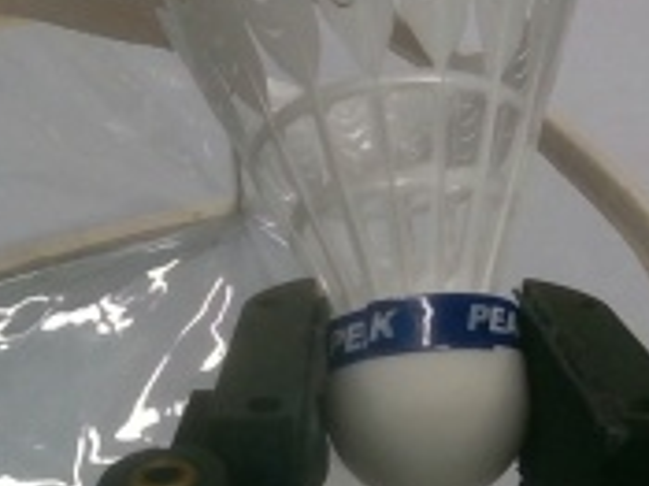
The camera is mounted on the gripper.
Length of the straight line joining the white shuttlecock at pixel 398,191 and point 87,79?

0.339 m.

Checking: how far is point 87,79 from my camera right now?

0.390 m.

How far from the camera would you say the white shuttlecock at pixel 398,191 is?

0.081 m.

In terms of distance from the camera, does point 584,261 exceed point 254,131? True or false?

True.

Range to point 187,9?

0.090 m.

